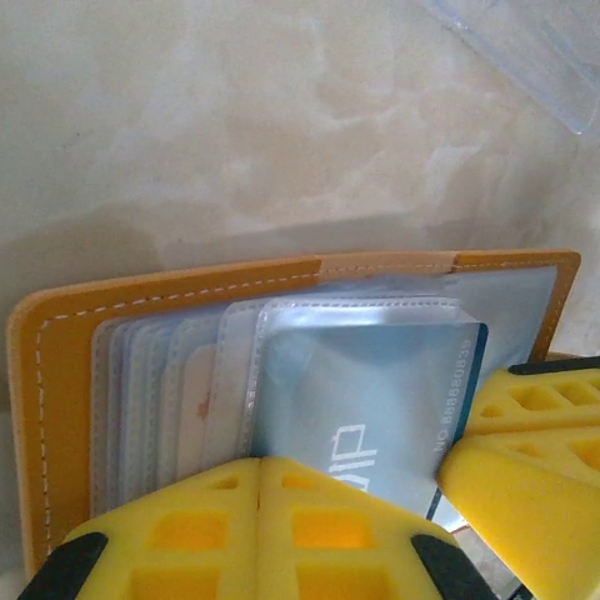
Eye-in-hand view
**Question:** Which side of the frame should the arm head for if it wants to touch the pale card located at column 189, row 406: right or left? Return JSON.
**Answer:** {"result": "left"}

**Question:** To increase the gap between the pale card located at column 189, row 406 and the blue card located at column 361, row 419 by moving only the pale card located at column 189, row 406, do I sweep it right or left in the image? Return JSON.
**Answer:** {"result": "left"}

